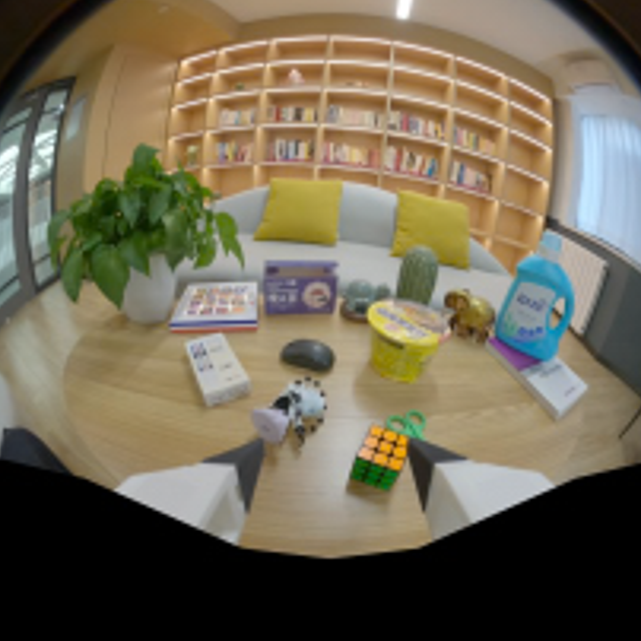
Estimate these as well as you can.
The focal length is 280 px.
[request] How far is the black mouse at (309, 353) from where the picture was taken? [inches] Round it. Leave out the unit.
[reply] 18
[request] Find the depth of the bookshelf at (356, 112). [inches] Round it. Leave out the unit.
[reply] 77
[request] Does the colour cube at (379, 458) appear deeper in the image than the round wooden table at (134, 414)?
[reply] no
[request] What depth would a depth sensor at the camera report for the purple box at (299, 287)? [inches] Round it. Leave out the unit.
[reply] 24
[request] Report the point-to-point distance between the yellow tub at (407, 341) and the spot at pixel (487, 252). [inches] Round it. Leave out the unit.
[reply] 48
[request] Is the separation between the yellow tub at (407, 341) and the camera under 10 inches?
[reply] no
